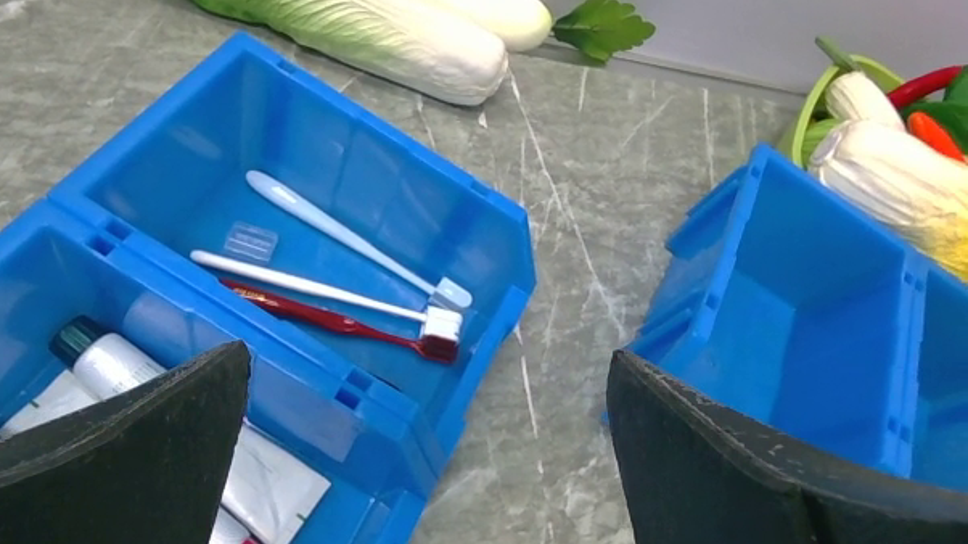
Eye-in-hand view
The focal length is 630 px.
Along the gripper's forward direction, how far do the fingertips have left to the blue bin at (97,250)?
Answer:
About 4.7 in
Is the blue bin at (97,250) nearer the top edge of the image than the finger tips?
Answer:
Yes
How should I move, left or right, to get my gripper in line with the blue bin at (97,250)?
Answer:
Left
